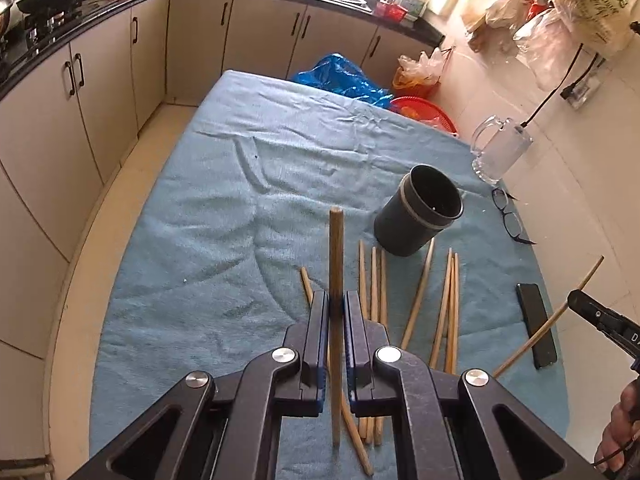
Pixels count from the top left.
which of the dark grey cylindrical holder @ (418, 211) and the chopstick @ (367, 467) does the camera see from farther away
the dark grey cylindrical holder
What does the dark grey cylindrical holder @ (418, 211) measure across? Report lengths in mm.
approx. 69 mm
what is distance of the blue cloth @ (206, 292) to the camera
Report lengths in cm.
approx. 25.8 cm
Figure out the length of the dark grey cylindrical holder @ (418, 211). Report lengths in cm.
approx. 12.5 cm
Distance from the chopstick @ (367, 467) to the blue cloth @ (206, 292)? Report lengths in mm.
approx. 238 mm
